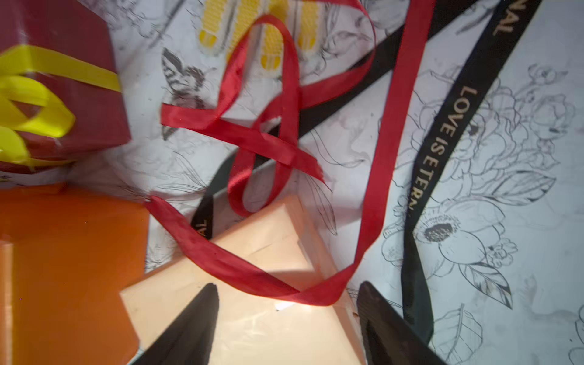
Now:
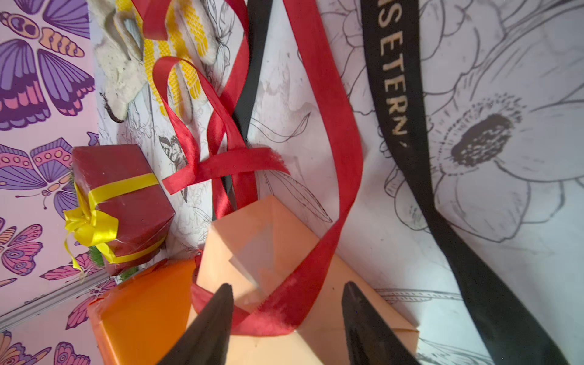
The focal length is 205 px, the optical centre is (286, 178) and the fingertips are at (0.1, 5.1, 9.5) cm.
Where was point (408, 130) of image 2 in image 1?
[414, 208]
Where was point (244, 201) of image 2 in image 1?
[274, 187]
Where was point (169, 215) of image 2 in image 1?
[123, 139]
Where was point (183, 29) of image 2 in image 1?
[293, 6]
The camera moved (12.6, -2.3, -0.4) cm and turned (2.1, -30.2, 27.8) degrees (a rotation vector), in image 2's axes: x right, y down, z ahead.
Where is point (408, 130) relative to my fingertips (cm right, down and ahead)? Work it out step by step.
Same point in image 1: (414, 208)
Lens distortion: small
With the camera's turn undone = (414, 208) rotated by (-2.1, 30.2, -27.8) degrees = (670, 87)
Shift in x = 670 - 408 = 262 px
Pixels from centre = 670 - 286 = 384 px
Depth = (focal length * move right - pixels from centre * move ahead) / shift = (205 * 12.6 - 384 * (-0.4)) / 262 = (2583 - (-153.6)) / 262 = 2736.6 / 262 = 10.4 cm
Right of the camera = (x - centre x) * depth / focal length = (408 - 286) * 10.4 / 205 = 6.2 cm
Down from the camera = (y - centre y) * depth / focal length = (130 - 178) * 10.4 / 205 = -2.4 cm
From the fingertips = (right, down, depth) - fingertips = (6.2, -2.4, 10.4) - (0.1, 5.1, 9.5) = (6.1, -7.5, 0.9) cm
Between the fingers? no
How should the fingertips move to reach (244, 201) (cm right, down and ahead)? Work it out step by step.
Same point in image 1: (274, 187)
Lens distortion: small
With the camera's turn undone = (274, 187) rotated by (-2.1, 30.2, -27.8) degrees = (394, 173)
Shift in x = 394 - 244 = 150 px
Pixels from centre = 394 - 286 = 108 px
Depth = (focal length * move right - pixels from centre * move ahead) / shift = (205 * 12.6 - 108 * (-0.4)) / 150 = (2583 - (-43.2)) / 150 = 2626.2 / 150 = 17.5 cm
Right of the camera ≈ -3.6 cm
Down from the camera ≈ 1.8 cm
From the fingertips = (right, down, depth) - fingertips = (-3.6, 1.8, 17.5) - (0.1, 5.1, 9.5) = (-3.7, -3.3, 8.0) cm
Between the fingers? no
